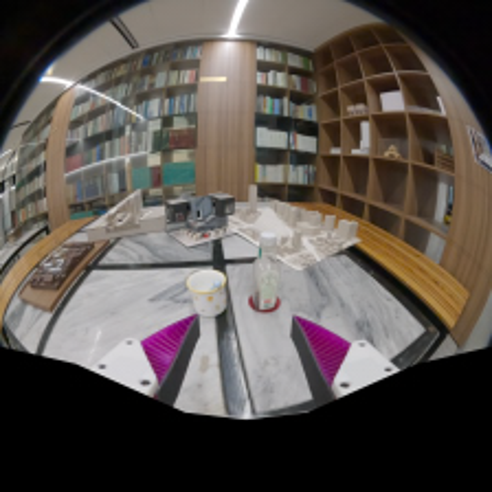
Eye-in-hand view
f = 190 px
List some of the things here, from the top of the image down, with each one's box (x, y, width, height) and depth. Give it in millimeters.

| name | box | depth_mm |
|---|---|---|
| wooden bookshelf | [255, 44, 85, 158] | 2366 |
| white box | [360, 121, 11, 28] | 1460 |
| book | [163, 163, 32, 24] | 2232 |
| book | [152, 165, 11, 24] | 2221 |
| book | [132, 167, 20, 22] | 2165 |
| white architectural model | [86, 189, 81, 53] | 969 |
| white architectural model | [231, 189, 129, 81] | 990 |
| clear glass bottle | [253, 233, 28, 79] | 436 |
| white cup | [187, 270, 39, 48] | 507 |

